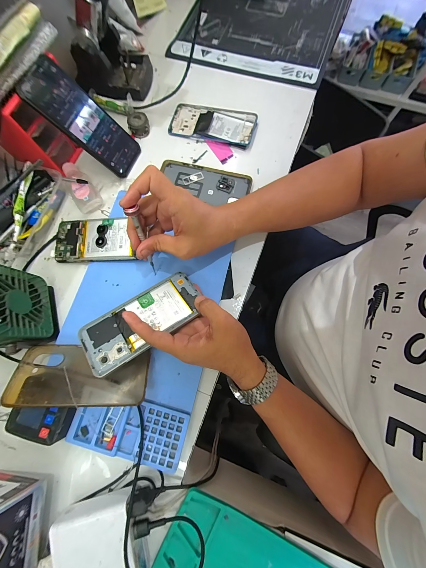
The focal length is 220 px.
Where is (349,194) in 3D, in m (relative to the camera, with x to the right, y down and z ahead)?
(0.200, -0.130, 0.321)

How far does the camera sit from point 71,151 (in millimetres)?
433

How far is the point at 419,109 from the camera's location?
1.04m

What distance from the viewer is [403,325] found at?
0.20 meters

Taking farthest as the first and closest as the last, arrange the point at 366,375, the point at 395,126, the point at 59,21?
the point at 395,126 → the point at 59,21 → the point at 366,375

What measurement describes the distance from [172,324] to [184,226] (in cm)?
12.8

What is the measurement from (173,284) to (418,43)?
1.64 m

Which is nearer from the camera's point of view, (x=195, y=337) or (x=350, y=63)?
(x=195, y=337)

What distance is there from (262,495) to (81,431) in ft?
0.92

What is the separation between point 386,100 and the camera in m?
1.04

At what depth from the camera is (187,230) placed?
10.44 inches

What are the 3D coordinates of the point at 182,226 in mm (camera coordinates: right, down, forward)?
(-37, -69, 263)

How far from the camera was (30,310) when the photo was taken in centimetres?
30.0

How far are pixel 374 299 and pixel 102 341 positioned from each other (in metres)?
0.33

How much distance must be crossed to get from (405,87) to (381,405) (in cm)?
147.8

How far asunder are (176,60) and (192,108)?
16.0 cm

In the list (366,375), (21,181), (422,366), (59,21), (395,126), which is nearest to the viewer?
(422,366)

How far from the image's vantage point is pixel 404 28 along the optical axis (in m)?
1.02

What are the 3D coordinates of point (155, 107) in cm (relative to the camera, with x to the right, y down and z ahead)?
(-11.6, -35.8, 44.7)

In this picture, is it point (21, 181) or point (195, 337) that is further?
point (21, 181)

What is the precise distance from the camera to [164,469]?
0.28 m

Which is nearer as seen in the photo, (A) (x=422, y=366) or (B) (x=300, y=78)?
(A) (x=422, y=366)

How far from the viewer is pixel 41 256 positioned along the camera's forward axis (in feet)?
1.23
